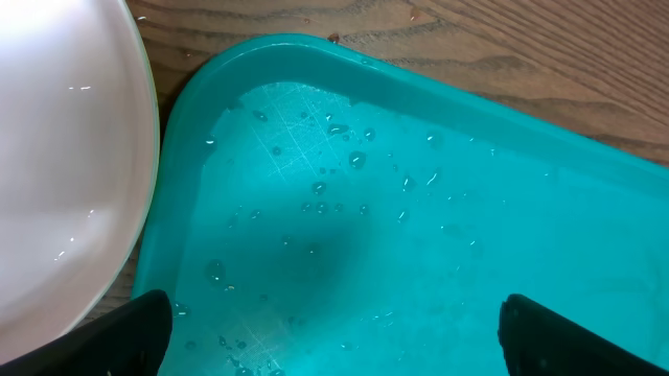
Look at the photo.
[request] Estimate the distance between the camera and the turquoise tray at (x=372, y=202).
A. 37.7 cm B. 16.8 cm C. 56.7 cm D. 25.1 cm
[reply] B.
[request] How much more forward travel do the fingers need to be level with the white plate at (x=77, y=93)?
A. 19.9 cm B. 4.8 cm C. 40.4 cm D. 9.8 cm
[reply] B.
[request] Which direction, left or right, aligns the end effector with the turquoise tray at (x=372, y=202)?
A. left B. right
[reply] B.
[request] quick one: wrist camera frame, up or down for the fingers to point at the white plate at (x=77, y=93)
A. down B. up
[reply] B.
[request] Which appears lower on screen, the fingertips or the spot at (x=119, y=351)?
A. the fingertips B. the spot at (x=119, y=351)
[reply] B.
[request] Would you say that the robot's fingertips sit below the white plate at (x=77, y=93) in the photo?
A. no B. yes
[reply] B.
